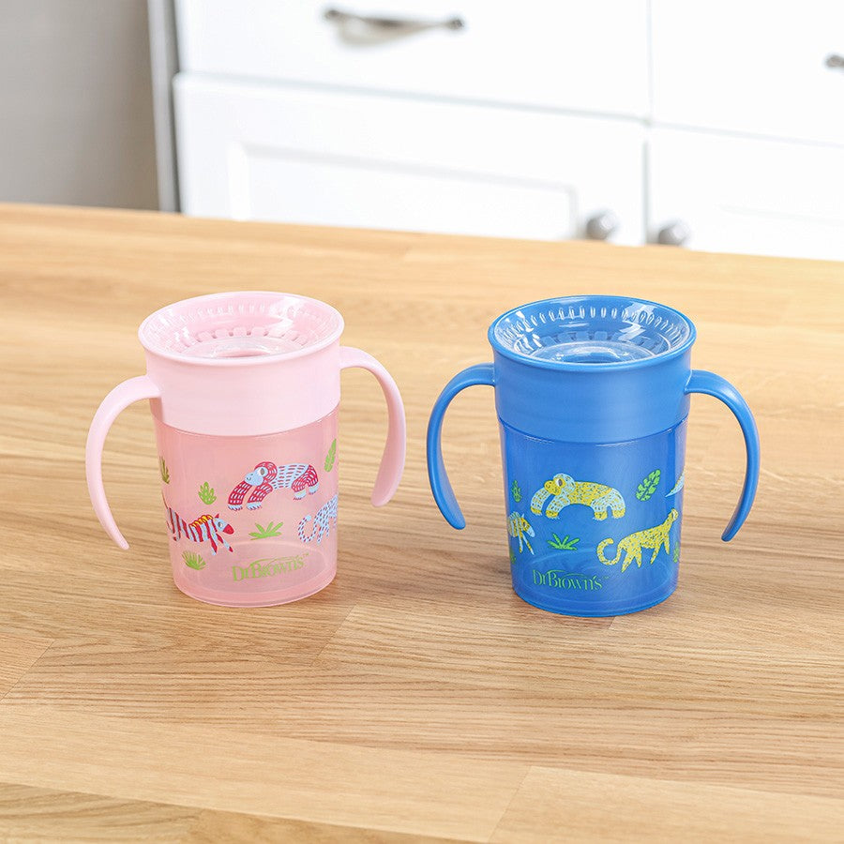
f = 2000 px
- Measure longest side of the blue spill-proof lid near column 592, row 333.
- 7.8 centimetres
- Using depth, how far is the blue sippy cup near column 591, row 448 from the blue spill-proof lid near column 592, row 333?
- 5.8 centimetres
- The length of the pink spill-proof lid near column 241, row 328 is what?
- 8.0 centimetres
